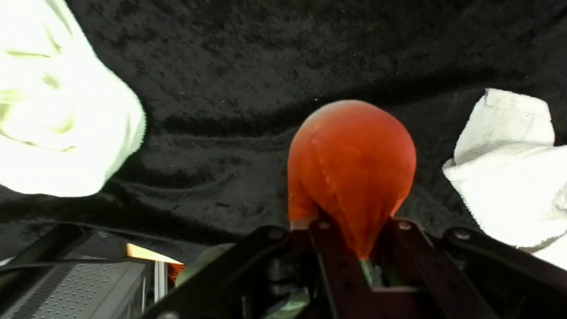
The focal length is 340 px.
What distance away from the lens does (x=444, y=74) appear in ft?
0.957

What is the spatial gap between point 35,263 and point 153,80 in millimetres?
177

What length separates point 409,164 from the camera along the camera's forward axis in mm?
145

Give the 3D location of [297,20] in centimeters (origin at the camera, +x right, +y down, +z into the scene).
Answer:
(1.2, -11.5, 28.5)

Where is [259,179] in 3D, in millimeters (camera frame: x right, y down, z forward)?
(-23, 19, 334)

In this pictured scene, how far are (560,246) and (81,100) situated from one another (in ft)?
1.351

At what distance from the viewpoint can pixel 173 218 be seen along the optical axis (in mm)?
353

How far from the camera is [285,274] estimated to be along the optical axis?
119 millimetres

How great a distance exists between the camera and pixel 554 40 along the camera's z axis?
10.93 inches

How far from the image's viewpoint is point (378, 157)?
0.141 meters

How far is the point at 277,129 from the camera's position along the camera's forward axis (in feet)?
1.039

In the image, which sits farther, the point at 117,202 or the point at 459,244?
the point at 117,202

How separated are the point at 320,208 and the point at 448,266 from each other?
5.6 cm

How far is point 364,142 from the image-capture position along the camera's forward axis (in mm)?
143

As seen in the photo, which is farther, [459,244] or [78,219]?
[78,219]

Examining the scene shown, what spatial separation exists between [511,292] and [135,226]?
324 mm

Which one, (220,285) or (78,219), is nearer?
(220,285)

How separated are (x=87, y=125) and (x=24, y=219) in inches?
5.67

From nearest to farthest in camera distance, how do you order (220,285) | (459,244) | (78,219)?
(220,285)
(459,244)
(78,219)

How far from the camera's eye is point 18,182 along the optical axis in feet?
0.867

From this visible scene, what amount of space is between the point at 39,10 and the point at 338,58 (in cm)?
23.6

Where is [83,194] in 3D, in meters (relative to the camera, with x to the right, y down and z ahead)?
(-0.168, 0.029, 0.287)

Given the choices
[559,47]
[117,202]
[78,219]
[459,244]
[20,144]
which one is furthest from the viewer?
[117,202]
